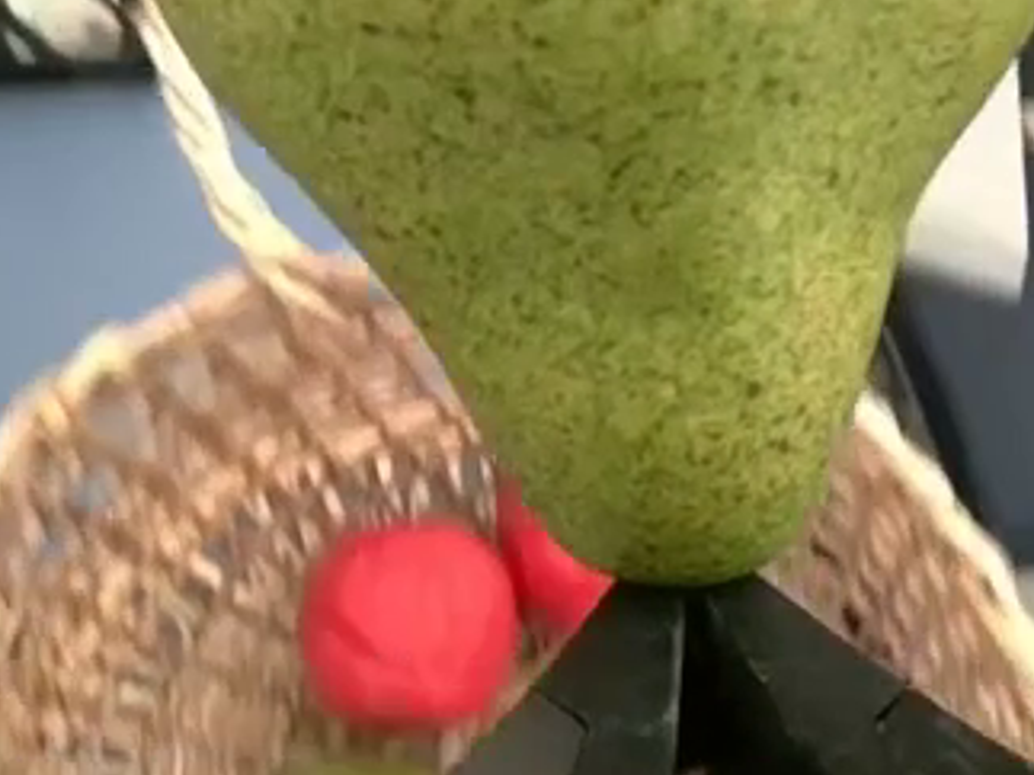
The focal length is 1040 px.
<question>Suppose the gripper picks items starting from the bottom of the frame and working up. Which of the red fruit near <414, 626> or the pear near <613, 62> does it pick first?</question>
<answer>The red fruit</answer>
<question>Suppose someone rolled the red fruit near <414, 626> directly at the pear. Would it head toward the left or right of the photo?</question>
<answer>Right</answer>
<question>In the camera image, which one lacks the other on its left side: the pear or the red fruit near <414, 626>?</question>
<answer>The red fruit</answer>
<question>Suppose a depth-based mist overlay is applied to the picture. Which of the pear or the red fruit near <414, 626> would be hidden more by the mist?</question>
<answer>The red fruit</answer>
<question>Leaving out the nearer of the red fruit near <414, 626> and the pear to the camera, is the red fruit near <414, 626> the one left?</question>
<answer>Yes</answer>
